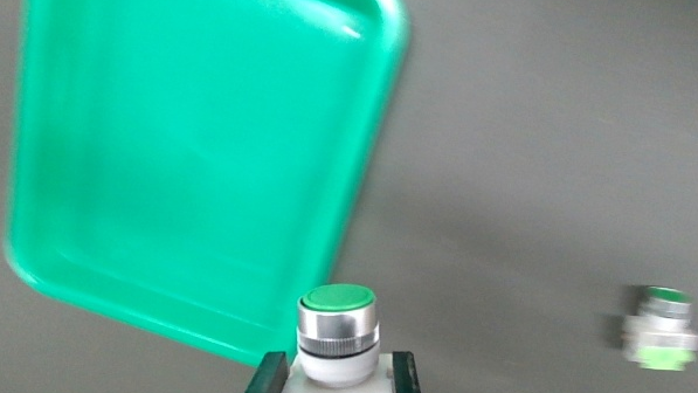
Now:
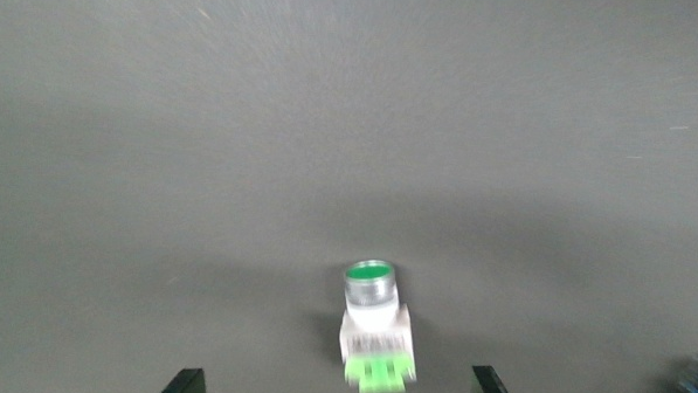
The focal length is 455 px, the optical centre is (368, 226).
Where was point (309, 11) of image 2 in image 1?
[672, 130]
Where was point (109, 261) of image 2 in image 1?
[481, 262]
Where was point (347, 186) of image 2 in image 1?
[658, 239]
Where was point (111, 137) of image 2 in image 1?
[514, 186]
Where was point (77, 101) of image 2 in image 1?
[500, 160]
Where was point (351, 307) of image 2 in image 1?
[653, 314]
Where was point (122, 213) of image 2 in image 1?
[502, 234]
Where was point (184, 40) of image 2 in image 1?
[585, 135]
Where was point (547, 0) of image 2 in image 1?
out of view
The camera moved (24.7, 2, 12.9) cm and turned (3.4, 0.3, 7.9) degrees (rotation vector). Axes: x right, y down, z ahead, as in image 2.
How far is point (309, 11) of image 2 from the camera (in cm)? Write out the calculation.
In image 1: (672, 130)
Lens distortion: small
With the camera's turn undone = (672, 130) rotated by (-3.4, -0.3, -7.9) degrees = (651, 118)
Shift in x = 651 − 309 = 342 px
Pixels from centre = 651 − 368 = 283 px
Depth = (focal length × move right − pixels from centre × move ahead) ÷ shift = (455 × 24.7 − 283 × 12.9) ÷ 342 = (11238.5 − 3650.7) ÷ 342 = 7587.8 ÷ 342 = 22.2 cm
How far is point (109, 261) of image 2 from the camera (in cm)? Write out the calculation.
In image 1: (481, 262)
Lens distortion: small
With the camera's turn undone = (481, 262) rotated by (-3.4, -0.3, -7.9) degrees = (485, 273)
Shift in x = 485 − 109 = 376 px
Pixels from centre = 485 − 368 = 117 px
Depth = (focal length × move right − pixels from centre × move ahead) ÷ shift = (455 × 24.7 − 117 × 12.9) ÷ 376 = (11238.5 − 1509.3) ÷ 376 = 9729.2 ÷ 376 = 25.9 cm
